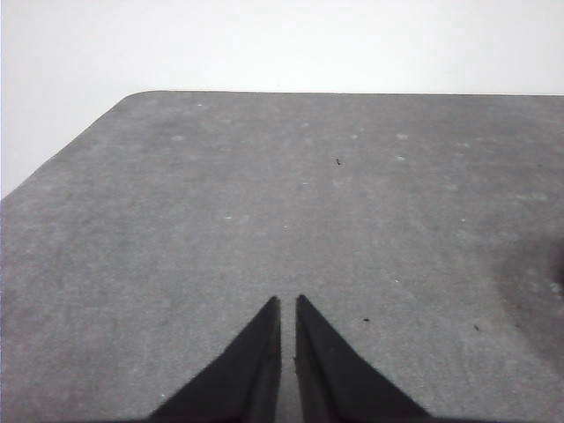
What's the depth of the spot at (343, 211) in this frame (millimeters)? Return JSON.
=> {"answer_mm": 390}
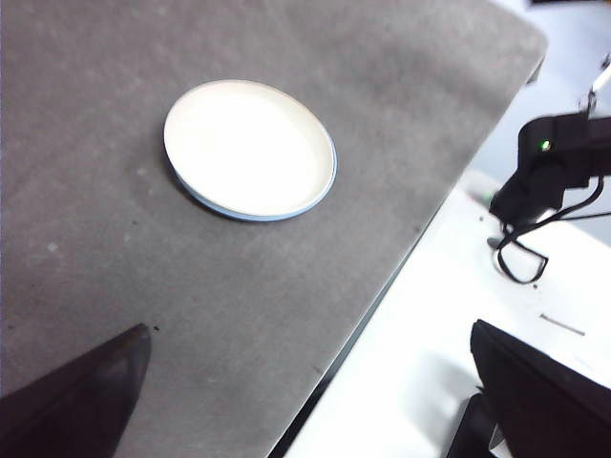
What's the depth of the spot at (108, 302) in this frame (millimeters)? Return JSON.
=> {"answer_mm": 415}
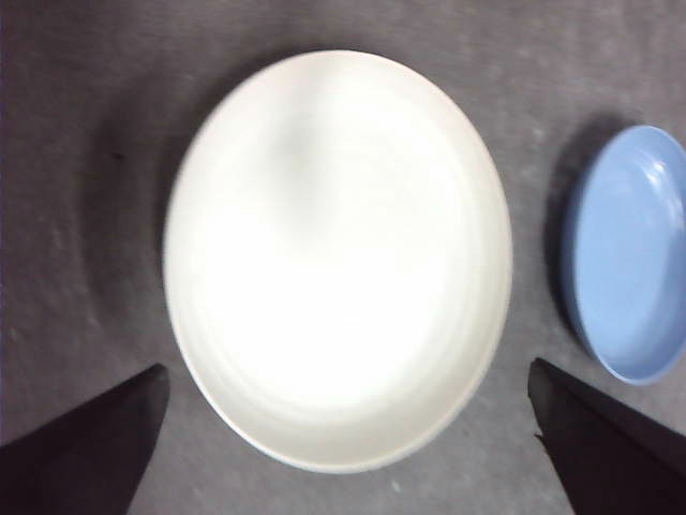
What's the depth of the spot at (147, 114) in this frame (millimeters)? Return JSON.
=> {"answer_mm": 213}
